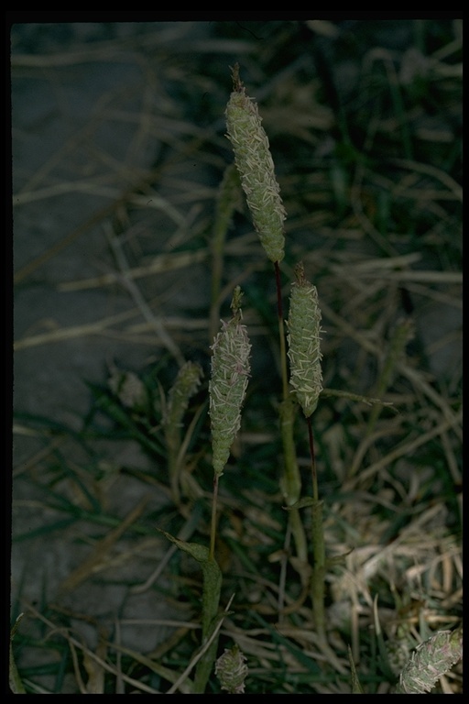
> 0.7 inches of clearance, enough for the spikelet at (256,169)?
Yes.
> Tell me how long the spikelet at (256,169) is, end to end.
Approximately 1.6 inches.
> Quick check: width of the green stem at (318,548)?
Approximately 0.1 inches.
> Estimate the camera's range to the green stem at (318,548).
Approximately 10.9 inches.
